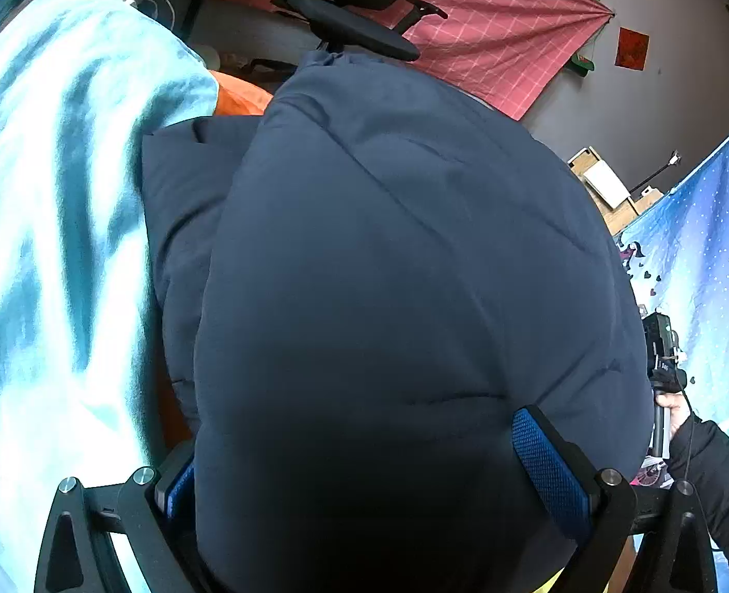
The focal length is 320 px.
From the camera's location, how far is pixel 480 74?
52.28 inches

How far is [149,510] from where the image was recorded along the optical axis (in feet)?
0.156

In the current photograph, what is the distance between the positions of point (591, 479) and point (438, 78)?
1794mm

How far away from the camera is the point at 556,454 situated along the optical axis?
0.071 metres

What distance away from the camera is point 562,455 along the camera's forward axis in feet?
0.228

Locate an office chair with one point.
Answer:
(352, 24)

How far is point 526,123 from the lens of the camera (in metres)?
1.614

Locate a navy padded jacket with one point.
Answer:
(399, 277)

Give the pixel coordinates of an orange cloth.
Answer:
(238, 97)

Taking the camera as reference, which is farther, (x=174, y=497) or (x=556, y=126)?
(x=556, y=126)

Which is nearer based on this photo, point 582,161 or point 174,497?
point 174,497

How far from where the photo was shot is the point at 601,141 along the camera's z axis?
1.655m

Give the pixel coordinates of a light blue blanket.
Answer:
(47, 226)

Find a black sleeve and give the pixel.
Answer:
(724,479)

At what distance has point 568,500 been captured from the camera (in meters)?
0.058

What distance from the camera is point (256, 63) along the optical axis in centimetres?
109.8

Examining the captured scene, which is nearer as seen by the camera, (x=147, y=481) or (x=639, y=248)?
(x=147, y=481)

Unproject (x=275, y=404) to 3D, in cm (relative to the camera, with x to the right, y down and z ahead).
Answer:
(-2.3, 2.7, 7.5)

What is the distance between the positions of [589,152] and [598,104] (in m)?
0.931

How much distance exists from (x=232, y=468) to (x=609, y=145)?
2.769 metres

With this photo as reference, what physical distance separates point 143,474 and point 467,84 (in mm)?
1905

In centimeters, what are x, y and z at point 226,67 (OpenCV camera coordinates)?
(-63.5, -106.0, 106.9)
